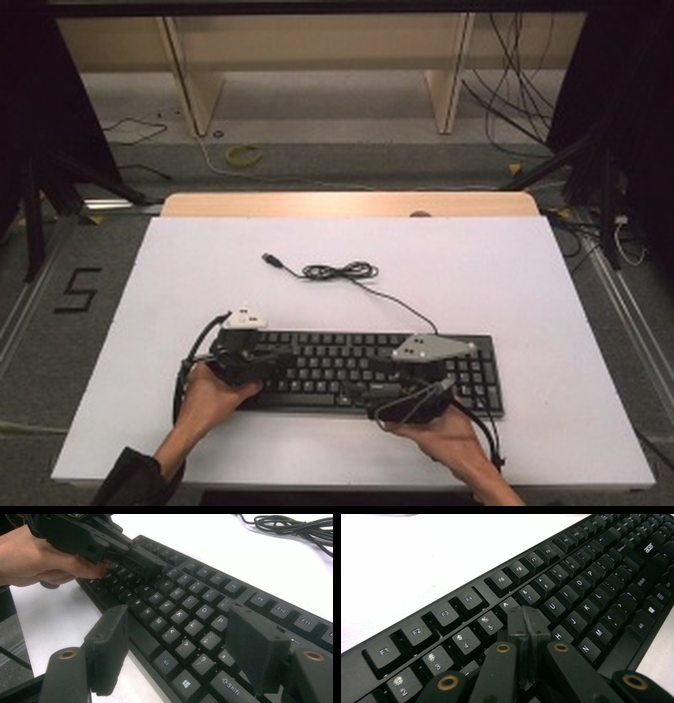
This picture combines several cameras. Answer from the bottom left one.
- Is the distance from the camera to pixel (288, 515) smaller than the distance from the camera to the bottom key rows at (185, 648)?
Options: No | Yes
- No
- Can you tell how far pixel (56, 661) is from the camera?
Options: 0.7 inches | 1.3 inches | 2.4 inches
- 2.4 inches
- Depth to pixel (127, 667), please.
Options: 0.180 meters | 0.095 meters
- 0.180 meters
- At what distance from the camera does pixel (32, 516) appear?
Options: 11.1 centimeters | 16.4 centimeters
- 16.4 centimeters
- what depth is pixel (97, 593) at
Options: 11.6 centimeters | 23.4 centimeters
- 23.4 centimeters
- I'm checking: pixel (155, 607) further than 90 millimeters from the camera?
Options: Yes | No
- Yes
